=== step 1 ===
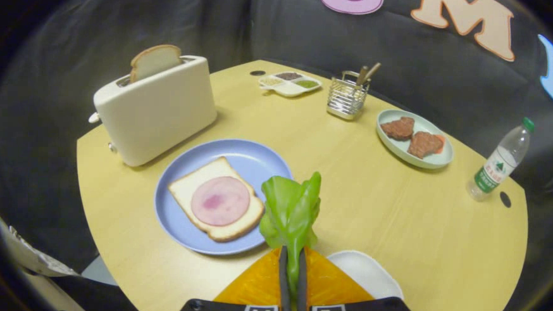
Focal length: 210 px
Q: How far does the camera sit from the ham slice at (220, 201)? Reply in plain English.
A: The depth at the ham slice at (220, 201) is 26 cm.
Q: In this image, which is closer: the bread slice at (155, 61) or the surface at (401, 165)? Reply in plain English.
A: Depth-wise, of the bread slice at (155, 61) and the surface at (401, 165), the nearer is the bread slice at (155, 61).
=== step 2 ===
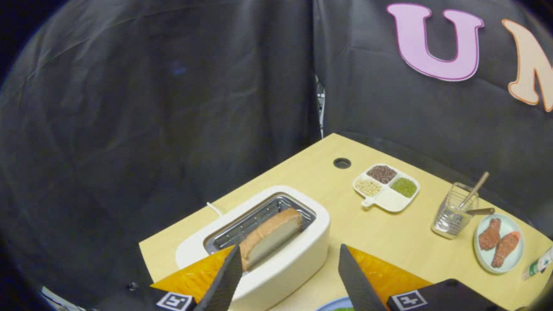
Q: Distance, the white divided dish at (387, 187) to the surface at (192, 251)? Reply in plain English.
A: As the crow flies, the white divided dish at (387, 187) to the surface at (192, 251) is 47 cm.
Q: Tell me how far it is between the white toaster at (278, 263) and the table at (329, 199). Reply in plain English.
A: A straight line from the white toaster at (278, 263) to the table at (329, 199) would be 32 cm long.
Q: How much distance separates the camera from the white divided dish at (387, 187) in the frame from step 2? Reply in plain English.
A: The range from the camera to the white divided dish at (387, 187) in the frame from step 2 is 47 cm.
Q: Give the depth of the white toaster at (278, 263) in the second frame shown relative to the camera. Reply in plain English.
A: The estimated depth of the white toaster at (278, 263) in the second frame shown from the camera is 20 cm.
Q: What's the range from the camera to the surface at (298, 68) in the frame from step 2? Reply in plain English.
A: The distance from the camera to the surface at (298, 68) in the frame from step 2 comes out to 72 cm.
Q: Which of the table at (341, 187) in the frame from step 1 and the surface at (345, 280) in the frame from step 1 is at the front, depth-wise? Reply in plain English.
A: Of the two, the table at (341, 187) in the frame from step 1 and the surface at (345, 280) in the frame from step 1, the one nearest the camera is the surface at (345, 280) in the frame from step 1.
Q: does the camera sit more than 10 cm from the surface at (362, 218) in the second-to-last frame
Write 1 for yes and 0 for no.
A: 1
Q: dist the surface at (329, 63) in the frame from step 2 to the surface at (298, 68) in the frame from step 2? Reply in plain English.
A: The vector from the surface at (329, 63) in the frame from step 2 to the surface at (298, 68) in the frame from step 2 has a length of 12 cm.
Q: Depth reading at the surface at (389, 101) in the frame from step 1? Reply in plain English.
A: The surface at (389, 101) in the frame from step 1 appears at a camera distance of 63 cm.
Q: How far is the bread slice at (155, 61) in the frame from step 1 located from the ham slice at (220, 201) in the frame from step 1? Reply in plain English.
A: The segment joining the bread slice at (155, 61) in the frame from step 1 and the ham slice at (220, 201) in the frame from step 1 has a length of 28 cm.
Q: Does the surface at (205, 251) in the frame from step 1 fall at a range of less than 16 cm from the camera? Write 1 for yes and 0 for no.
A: 0
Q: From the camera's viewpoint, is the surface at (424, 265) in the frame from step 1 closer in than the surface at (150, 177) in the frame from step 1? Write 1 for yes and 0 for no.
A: 1
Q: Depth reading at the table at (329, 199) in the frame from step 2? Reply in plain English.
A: Seen from the camera, the table at (329, 199) in the frame from step 2 lies at a depth of 49 cm.
